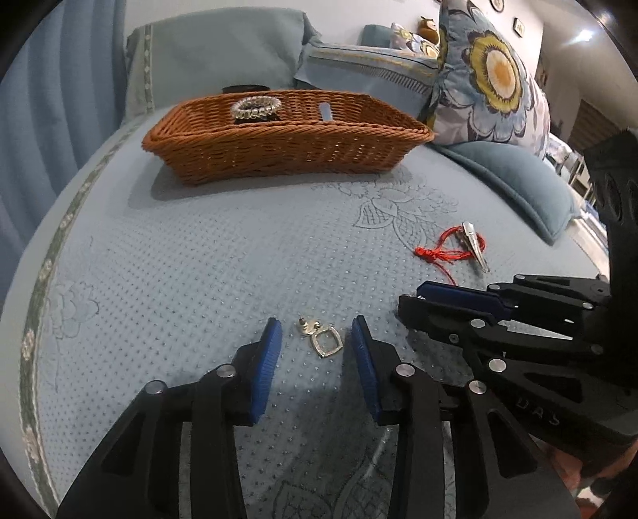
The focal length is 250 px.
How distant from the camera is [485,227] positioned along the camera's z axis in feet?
0.71

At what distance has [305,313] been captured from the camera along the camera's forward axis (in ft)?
0.43

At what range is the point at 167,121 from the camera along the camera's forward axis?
19.2 centimetres

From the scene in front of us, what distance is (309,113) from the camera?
30.9cm

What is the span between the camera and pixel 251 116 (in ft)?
0.60

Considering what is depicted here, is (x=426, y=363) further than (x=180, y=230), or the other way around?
(x=180, y=230)

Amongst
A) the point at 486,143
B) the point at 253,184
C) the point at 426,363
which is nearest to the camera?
the point at 426,363

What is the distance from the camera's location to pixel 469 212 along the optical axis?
0.760 ft

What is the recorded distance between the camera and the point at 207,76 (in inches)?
26.98

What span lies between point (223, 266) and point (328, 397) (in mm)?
99

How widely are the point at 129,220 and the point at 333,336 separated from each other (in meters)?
0.20

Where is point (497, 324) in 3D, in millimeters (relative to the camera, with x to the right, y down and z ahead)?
(80, 27, 86)

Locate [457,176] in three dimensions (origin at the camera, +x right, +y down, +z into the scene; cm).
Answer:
(21.2, -13.4, 31.5)

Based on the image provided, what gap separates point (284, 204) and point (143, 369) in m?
0.16

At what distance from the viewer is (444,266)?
6.50 inches

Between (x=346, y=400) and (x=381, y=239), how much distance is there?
0.381ft

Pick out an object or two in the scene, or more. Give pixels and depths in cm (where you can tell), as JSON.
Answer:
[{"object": "flowered pillow", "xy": [491, 76]}, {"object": "silver hair clip", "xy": [475, 248], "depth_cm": 17.1}, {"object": "beaded bracelet", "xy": [255, 108]}, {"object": "red cord bracelet", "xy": [441, 253]}, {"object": "silver square earring", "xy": [325, 342], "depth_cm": 12.1}, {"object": "brown wicker basket", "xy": [279, 152], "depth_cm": 19.8}]

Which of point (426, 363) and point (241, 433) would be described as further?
point (426, 363)
